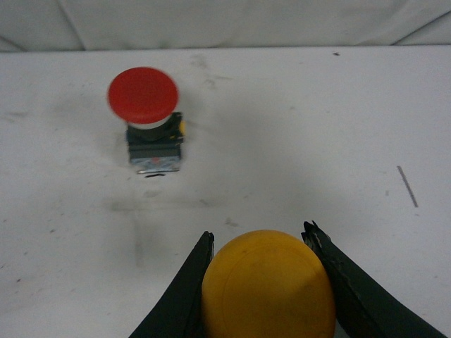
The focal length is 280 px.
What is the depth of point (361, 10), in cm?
25.4
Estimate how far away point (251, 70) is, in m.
0.27
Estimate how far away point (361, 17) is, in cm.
26.1
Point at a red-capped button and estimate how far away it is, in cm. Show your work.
Pixel: (143, 95)
Edge pixels: (108, 95), (177, 95)
Apparent span = 177 − 108 = 69 px
True span ≈ 3.7 cm
Distance = focal length × true span / apparent span = 280 × 3.7 / 69 = 15.0 cm
